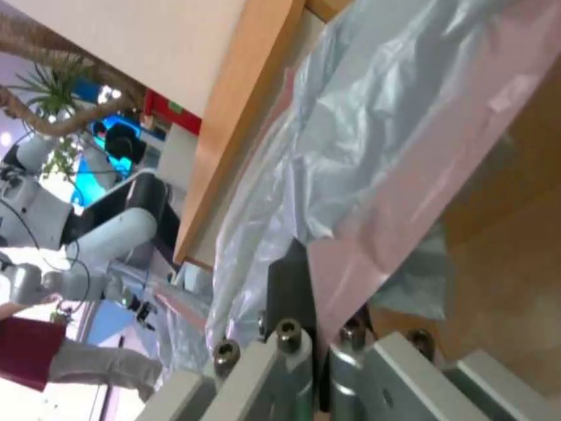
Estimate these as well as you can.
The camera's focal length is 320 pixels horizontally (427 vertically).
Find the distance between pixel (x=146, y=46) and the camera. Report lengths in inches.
28.0 inches.
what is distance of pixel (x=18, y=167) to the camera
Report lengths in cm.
148.2 centimetres, roughly.
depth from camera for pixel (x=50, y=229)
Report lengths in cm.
Pixel (x=50, y=229) sits about 145.4 centimetres away.
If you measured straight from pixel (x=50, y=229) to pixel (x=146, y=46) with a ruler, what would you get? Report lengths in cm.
My estimate is 110.9 centimetres.
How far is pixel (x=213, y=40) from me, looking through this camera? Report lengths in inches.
Its depth is about 28.0 inches.
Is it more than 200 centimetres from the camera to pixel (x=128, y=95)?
No
